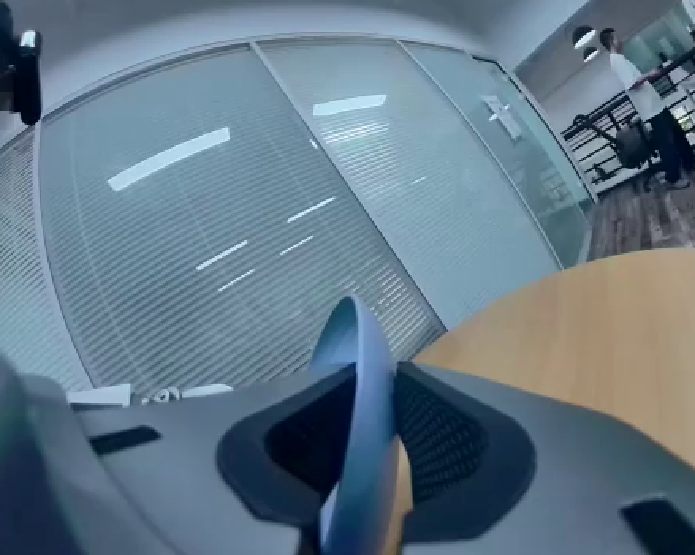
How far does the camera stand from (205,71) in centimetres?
81.8

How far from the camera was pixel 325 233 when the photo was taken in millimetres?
847

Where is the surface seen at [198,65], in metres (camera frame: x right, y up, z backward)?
(-0.757, 0.961, -0.813)

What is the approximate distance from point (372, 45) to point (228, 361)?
77.10 inches

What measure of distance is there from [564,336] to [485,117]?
5.939 ft

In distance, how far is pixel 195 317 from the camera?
26.73 inches

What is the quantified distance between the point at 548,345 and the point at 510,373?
0.10 m

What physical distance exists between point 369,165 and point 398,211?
239 millimetres

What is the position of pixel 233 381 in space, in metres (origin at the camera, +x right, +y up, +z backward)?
(-0.341, -0.310, -0.676)

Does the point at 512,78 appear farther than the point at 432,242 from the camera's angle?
Yes

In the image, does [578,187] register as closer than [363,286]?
No

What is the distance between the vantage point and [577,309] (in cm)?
38.4

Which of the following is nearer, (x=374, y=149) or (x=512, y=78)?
(x=374, y=149)

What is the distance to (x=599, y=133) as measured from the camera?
1.44m

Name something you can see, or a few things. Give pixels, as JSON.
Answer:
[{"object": "plate", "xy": [355, 437]}]

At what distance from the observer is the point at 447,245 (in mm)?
997

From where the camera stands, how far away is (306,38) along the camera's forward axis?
1030 millimetres

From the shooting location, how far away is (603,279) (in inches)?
14.55
